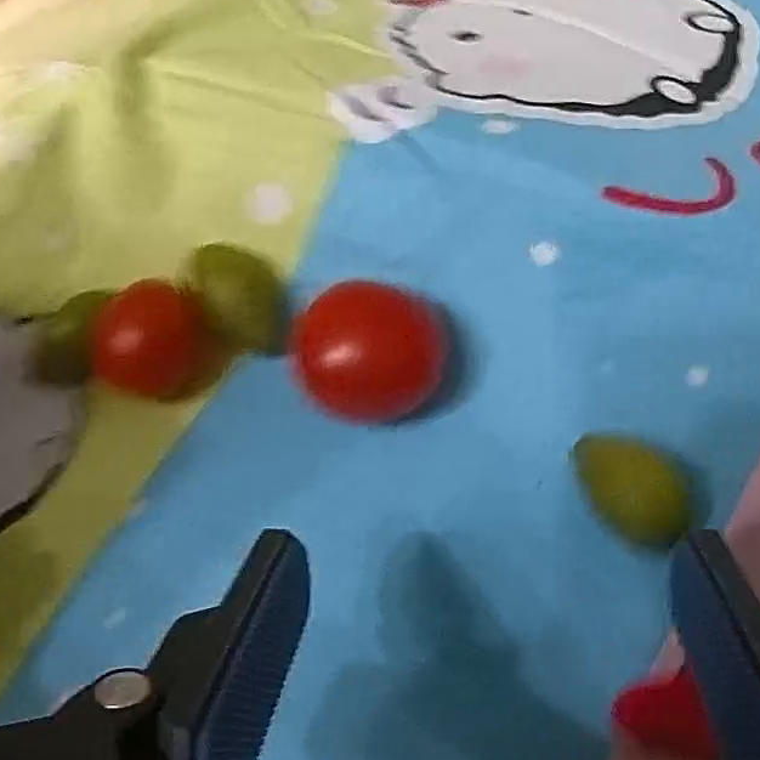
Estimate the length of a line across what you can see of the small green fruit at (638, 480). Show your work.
Real size: about 2.0 cm
Endpoints: (598, 519), (671, 451)
Apparent size = sqrt((671 - 598)^2 + (519 - 451)^2) = 100 px
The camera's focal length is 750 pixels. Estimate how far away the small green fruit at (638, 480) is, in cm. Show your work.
Distance = focal length * real size / apparent size = 750 * 2.0 / 100 = 15.0 cm
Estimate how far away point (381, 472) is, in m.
0.161
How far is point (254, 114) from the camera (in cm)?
18.7
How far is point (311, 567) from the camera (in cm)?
15.1
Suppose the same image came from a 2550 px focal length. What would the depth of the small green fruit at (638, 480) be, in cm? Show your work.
Distance = focal length * real size / apparent size = 2550 * 2.0 / 100 = 51.0 cm
